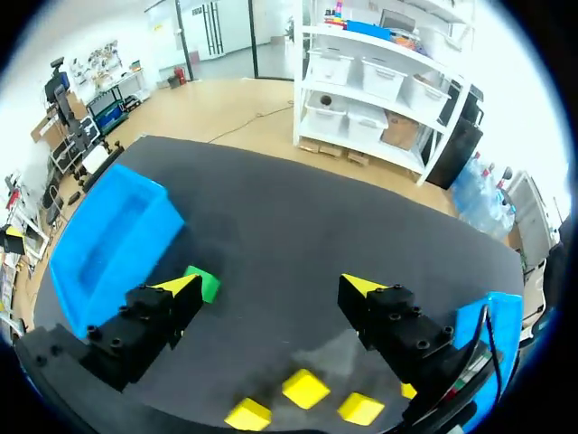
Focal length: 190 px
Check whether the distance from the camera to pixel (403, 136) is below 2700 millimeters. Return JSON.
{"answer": true}
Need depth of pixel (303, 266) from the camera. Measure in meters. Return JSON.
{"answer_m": 0.214}
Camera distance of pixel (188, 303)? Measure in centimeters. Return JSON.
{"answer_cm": 8.5}
